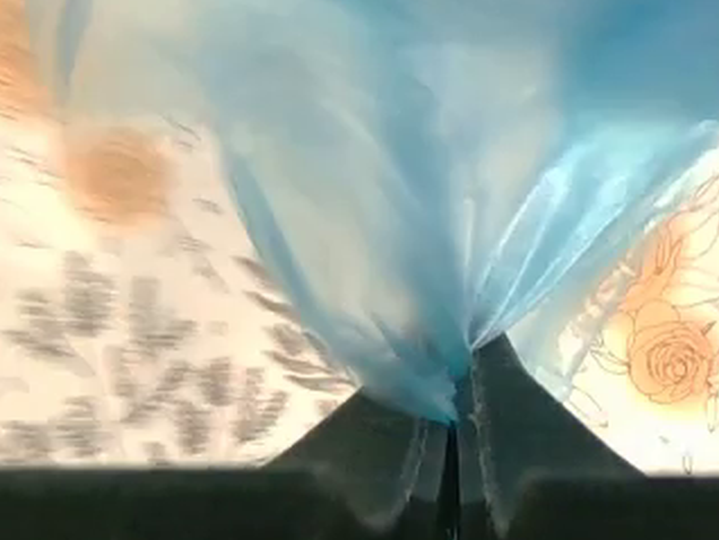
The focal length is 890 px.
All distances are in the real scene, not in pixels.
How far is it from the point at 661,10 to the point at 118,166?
0.16 m

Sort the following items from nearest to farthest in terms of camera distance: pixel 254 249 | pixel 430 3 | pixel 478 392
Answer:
1. pixel 478 392
2. pixel 430 3
3. pixel 254 249

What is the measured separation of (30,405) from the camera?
0.893 ft

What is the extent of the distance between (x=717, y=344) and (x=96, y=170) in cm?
18.8

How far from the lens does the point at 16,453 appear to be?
0.905ft

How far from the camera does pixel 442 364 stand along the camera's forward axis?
11.1 centimetres

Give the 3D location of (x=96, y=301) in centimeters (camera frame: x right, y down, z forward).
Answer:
(-7.4, 0.8, 26.3)

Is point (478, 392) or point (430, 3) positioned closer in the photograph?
point (478, 392)

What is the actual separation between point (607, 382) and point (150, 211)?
143 mm

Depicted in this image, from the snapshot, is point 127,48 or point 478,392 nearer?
point 478,392

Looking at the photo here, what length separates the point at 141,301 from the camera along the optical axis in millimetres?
262

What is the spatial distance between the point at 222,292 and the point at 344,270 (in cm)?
3.5

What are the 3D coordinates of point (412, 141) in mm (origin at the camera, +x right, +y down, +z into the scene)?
(15, -36, 244)

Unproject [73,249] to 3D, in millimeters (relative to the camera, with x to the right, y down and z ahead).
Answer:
(-79, -6, 258)

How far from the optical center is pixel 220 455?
27.5cm

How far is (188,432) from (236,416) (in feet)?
0.05

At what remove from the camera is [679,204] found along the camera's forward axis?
250 millimetres

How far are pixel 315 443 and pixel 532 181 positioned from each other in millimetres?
171

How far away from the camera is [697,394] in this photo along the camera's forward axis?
0.875ft

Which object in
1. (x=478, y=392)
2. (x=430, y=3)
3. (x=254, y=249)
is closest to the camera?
(x=478, y=392)

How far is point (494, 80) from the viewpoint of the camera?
9.50 inches

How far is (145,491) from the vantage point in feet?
0.12
